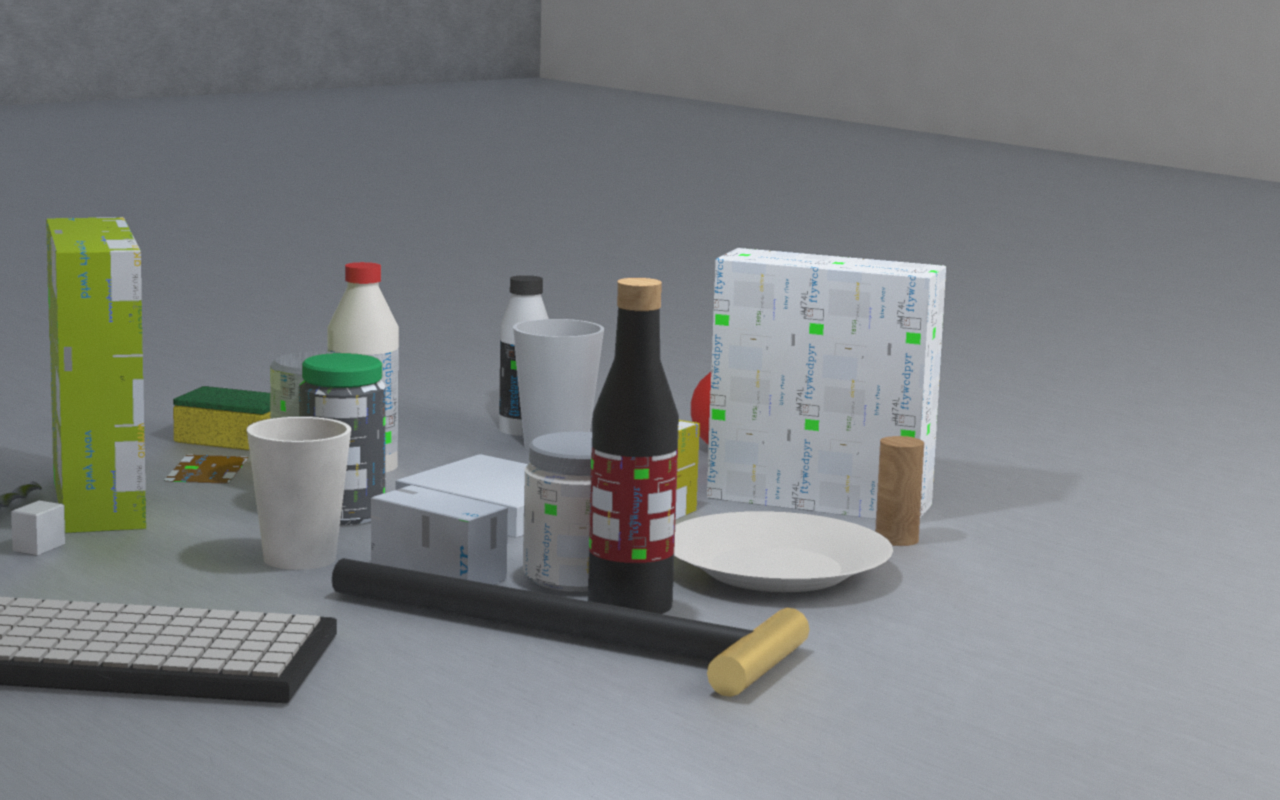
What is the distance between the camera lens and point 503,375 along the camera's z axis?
209.8 cm

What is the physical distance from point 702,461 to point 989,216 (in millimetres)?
1572

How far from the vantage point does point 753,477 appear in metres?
1.896

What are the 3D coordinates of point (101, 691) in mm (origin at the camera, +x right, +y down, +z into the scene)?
(-334, 181, 1440)

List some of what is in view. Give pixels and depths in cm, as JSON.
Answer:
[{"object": "cup", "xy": [299, 488], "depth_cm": 167.2}, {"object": "box", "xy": [440, 534], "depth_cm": 165.3}]

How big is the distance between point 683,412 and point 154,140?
2136mm

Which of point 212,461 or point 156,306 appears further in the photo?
point 156,306

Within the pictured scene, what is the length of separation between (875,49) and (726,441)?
2.861 meters

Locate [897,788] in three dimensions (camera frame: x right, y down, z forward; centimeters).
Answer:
(14.7, 22.2, 132.6)

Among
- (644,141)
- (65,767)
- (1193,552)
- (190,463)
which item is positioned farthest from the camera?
(644,141)

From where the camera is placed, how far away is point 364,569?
1622 mm

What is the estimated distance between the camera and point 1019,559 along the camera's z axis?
177.1 cm

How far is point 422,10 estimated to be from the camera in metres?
5.174

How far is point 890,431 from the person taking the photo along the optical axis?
1.848 meters

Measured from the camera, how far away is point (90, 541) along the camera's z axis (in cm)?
174.7

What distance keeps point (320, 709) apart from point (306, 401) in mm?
419

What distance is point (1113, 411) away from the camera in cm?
226.3

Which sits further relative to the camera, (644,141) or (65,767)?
(644,141)
